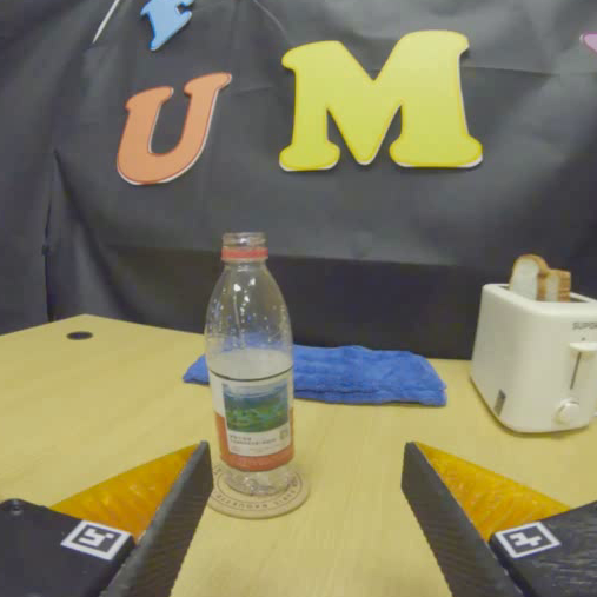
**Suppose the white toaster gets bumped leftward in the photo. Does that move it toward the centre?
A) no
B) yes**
B)

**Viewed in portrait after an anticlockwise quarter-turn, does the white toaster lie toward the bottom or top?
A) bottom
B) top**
B)

